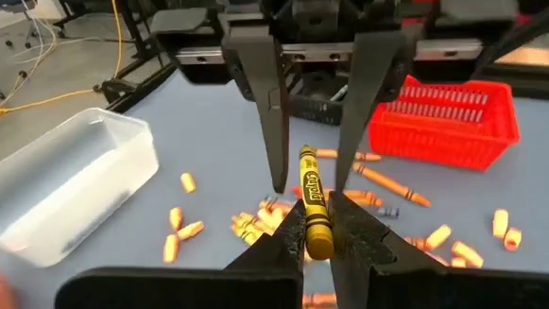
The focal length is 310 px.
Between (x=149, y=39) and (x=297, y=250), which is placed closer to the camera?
(x=297, y=250)

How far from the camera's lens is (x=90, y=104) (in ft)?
7.748

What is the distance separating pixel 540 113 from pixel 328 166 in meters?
0.290

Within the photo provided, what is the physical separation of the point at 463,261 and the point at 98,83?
298.3cm

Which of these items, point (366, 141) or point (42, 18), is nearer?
point (366, 141)

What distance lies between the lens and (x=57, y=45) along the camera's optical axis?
355.1 centimetres

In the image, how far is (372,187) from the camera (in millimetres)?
343

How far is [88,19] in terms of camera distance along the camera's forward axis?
3.962 meters

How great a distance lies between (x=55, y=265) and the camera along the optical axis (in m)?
0.314

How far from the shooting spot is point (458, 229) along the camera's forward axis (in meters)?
0.291

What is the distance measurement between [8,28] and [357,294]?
5.163 meters

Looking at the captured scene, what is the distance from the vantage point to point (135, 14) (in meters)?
2.936

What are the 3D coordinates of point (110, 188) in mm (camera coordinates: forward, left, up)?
(343, 185, -38)

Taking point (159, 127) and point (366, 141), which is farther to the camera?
point (159, 127)

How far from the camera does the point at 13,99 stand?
2.578 m

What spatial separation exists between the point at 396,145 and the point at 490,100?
13.8cm

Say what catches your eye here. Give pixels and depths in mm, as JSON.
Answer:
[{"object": "yellow crayon", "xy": [310, 183], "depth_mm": 115}]

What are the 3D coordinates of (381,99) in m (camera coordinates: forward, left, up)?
(0.188, -0.066, 0.034)
